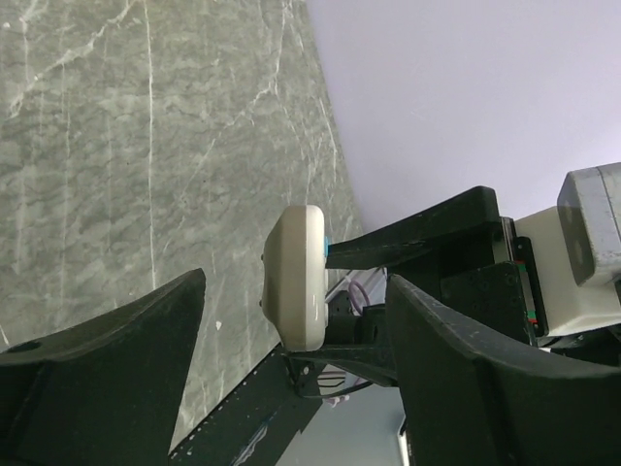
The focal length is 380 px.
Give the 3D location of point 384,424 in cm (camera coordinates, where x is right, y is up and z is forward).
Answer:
(14.8, -37.2, 74.2)

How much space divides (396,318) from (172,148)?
12.78 inches

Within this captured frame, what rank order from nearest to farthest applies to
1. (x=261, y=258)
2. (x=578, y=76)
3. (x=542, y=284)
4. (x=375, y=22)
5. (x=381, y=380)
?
(x=542, y=284) < (x=381, y=380) < (x=261, y=258) < (x=578, y=76) < (x=375, y=22)

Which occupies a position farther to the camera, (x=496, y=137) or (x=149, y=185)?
(x=496, y=137)

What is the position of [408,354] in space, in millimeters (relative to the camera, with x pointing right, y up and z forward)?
(31, -37, 116)

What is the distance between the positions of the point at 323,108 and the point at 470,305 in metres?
0.556

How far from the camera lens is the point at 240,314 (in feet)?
1.435

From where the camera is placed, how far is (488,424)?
71 mm

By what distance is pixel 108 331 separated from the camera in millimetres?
87

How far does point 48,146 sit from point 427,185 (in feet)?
1.982

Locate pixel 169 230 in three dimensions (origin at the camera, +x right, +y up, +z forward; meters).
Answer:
(-0.136, 0.005, 0.368)

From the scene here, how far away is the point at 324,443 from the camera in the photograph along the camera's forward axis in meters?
0.551

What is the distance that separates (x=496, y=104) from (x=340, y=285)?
0.399 meters

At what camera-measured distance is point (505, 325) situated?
0.597 feet

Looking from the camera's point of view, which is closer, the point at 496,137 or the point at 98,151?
the point at 98,151

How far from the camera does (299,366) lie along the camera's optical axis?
1.655 feet

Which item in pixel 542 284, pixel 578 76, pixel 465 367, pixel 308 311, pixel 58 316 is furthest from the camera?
pixel 578 76

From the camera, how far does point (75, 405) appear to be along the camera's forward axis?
70mm

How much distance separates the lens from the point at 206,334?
1.284 feet

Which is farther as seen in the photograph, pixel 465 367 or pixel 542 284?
pixel 542 284

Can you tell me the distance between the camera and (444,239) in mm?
206

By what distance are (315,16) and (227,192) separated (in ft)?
1.532
